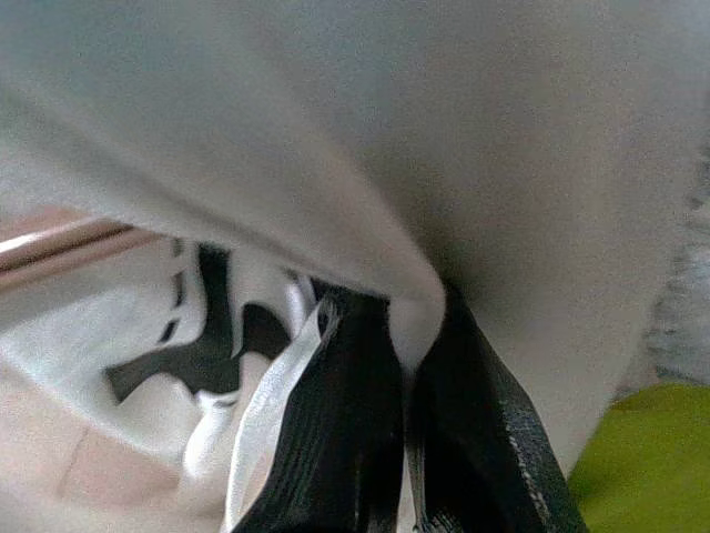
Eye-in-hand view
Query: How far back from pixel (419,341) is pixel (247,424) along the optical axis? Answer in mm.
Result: approximately 38 mm
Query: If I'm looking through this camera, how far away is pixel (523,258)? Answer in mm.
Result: approximately 79 mm
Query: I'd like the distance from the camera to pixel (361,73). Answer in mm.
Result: approximately 62 mm
